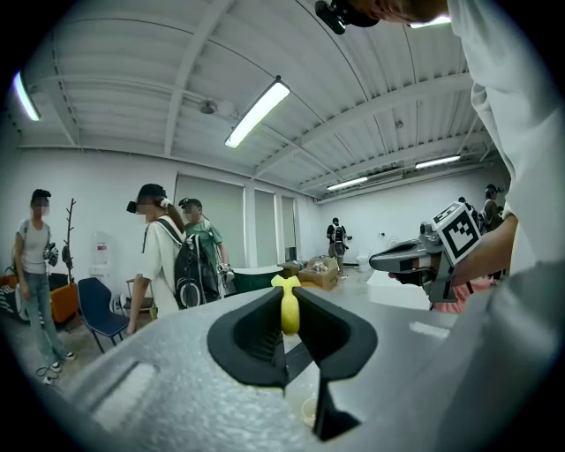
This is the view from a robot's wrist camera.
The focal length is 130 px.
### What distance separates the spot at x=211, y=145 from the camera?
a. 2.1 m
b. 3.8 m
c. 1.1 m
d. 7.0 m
a. 2.1 m

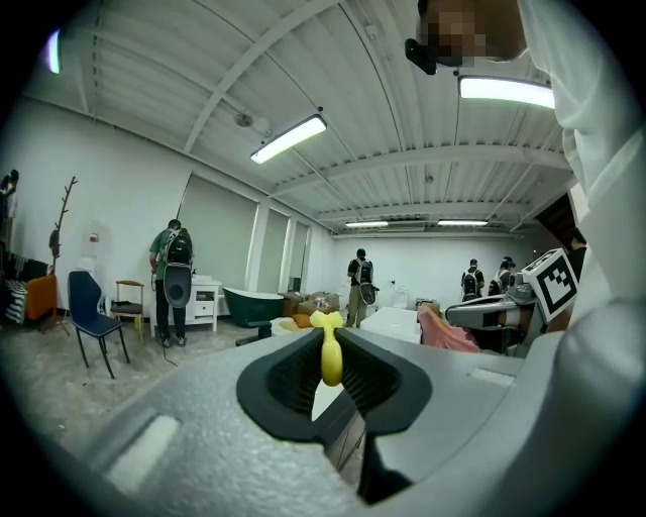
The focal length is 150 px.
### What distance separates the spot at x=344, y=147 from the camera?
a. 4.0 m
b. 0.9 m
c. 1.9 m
c. 1.9 m

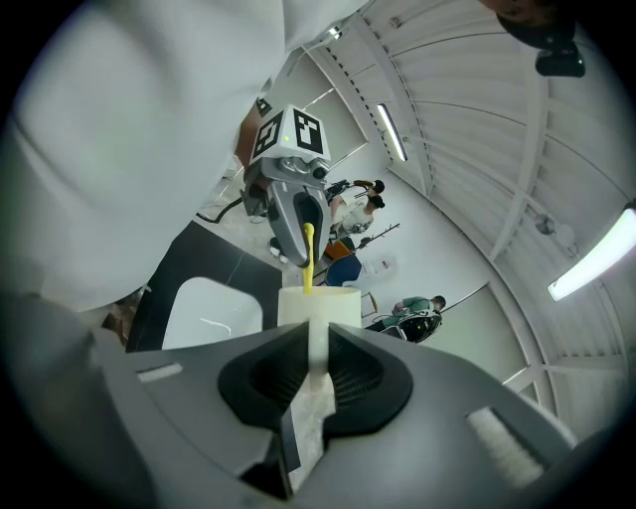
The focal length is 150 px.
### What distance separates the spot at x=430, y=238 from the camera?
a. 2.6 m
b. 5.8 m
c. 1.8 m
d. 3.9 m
a. 2.6 m

